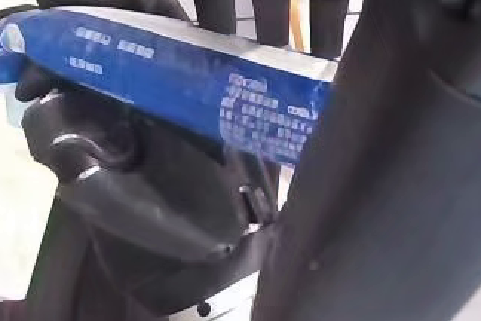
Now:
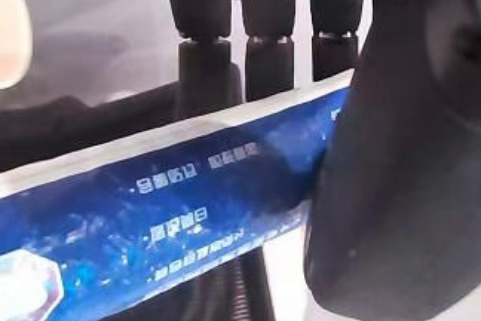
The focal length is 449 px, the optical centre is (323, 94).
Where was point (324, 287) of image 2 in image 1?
on the gripper
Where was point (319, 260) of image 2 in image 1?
on the gripper
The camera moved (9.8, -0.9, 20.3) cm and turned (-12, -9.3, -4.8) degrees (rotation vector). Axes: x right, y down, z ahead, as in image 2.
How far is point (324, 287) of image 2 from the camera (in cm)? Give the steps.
Same point in image 1: it moves with the camera, so can't triangulate
Estimated depth: about 10.8 cm
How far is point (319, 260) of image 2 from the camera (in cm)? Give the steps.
Same point in image 1: it moves with the camera, so can't triangulate
Estimated depth: about 10.0 cm
